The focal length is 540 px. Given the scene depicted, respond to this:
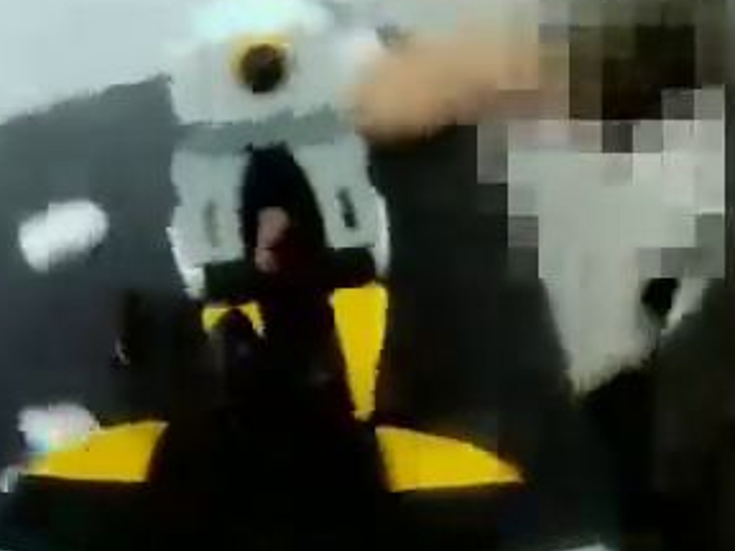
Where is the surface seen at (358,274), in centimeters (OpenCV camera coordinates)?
(-0.3, 0.0, 20.9)

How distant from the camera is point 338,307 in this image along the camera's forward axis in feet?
0.639

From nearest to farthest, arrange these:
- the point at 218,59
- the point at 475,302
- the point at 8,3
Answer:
the point at 218,59 → the point at 475,302 → the point at 8,3

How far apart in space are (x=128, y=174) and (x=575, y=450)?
0.379 m

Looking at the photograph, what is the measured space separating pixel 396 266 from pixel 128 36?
0.624 metres

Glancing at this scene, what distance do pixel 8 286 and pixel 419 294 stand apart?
0.782 ft

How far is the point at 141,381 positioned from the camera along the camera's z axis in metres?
0.206

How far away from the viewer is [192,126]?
0.217 meters

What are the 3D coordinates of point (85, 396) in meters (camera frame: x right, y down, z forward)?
(-0.113, 0.054, 0.198)

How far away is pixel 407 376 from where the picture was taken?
0.662ft

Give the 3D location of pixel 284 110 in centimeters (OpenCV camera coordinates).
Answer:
(-3.5, -7.0, 22.1)

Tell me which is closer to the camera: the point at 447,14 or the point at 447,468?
the point at 447,468

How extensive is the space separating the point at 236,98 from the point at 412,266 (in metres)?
0.114

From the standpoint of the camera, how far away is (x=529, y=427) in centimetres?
17.5

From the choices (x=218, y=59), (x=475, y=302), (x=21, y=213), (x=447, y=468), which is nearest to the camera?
(x=447, y=468)

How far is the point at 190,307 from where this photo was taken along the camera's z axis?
9.70 inches

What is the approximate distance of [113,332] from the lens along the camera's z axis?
0.766 ft

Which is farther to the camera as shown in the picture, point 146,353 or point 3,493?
point 146,353

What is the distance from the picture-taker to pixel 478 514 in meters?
0.078

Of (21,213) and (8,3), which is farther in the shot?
(8,3)

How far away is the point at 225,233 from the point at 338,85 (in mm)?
80

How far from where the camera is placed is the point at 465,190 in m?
0.315

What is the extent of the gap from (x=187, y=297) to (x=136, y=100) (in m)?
0.472
